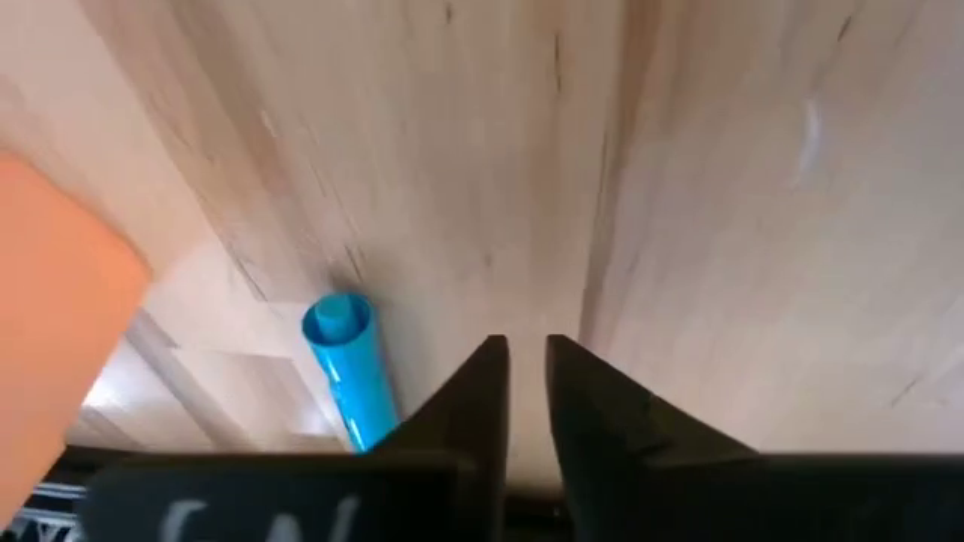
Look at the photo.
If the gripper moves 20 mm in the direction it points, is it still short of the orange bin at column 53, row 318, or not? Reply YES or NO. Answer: NO
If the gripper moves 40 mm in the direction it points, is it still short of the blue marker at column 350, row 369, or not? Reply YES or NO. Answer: NO
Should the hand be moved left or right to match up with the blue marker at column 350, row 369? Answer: left
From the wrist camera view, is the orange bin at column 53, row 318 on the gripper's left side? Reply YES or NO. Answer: YES
